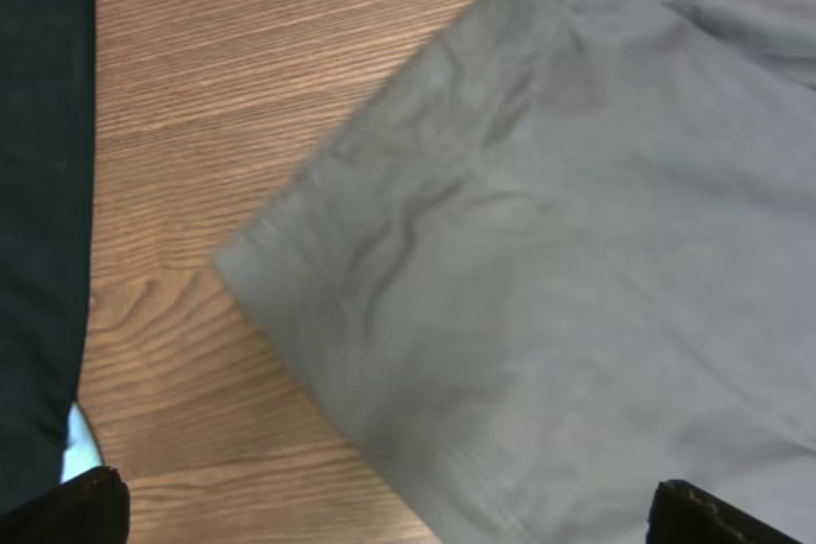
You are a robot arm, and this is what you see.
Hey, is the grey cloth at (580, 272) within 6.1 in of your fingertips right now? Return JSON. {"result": false}
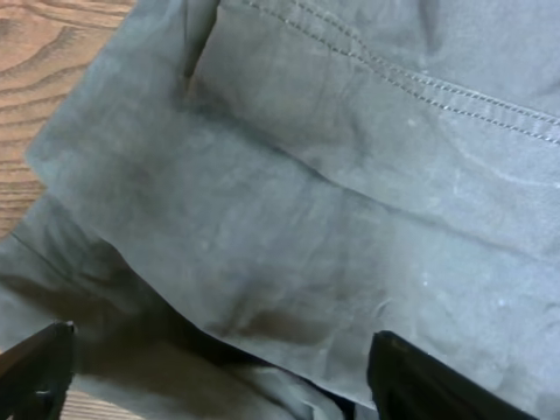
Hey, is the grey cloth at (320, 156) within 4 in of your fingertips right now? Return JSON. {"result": false}
